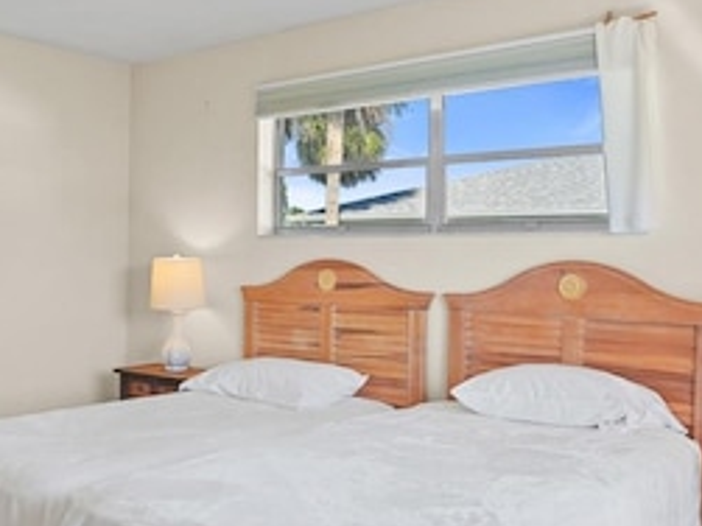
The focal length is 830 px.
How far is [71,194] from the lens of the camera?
15.2 feet

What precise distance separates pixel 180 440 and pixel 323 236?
5.64ft

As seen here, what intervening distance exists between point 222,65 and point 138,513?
317 centimetres

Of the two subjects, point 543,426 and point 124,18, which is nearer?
point 543,426

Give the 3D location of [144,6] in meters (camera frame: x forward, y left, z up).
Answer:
(3.83, 0.99, 1.22)

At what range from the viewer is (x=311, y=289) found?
13.8 feet

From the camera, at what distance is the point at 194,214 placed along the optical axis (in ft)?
15.5

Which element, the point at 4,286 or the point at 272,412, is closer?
the point at 272,412

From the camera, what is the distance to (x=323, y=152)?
14.4 feet

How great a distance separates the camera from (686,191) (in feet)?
10.9

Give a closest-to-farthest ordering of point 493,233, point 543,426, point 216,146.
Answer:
point 543,426 → point 493,233 → point 216,146

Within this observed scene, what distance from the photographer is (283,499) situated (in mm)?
2087

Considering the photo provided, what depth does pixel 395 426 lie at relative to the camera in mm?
3047

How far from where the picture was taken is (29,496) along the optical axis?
2195mm

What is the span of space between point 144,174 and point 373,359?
77.0 inches

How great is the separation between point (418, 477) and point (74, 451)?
108cm

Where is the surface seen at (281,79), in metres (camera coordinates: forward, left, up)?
(4.37, 0.39, 0.97)

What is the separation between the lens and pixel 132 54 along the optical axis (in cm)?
475

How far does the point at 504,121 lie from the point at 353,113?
82cm

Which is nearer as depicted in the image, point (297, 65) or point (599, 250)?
point (599, 250)

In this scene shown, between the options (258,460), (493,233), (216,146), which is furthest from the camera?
(216,146)

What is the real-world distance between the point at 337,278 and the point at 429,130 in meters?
0.83

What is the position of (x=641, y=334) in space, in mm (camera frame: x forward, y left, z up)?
(3334, -1062, -271)
